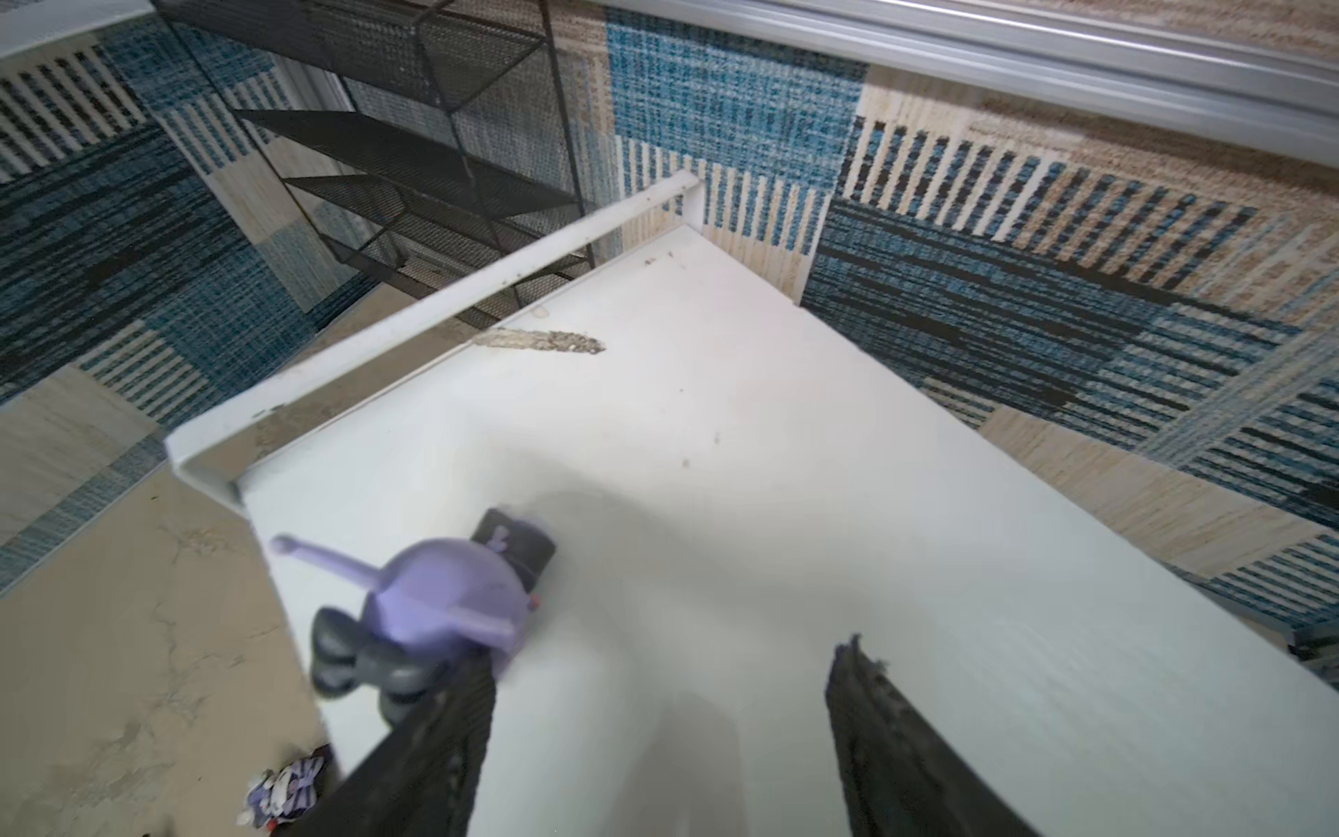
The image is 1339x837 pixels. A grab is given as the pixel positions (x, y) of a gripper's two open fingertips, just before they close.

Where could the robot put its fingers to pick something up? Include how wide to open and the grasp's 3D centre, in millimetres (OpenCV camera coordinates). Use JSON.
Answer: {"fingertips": [[351, 783], [404, 527]], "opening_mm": 55, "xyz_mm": [-70, 53, 118]}

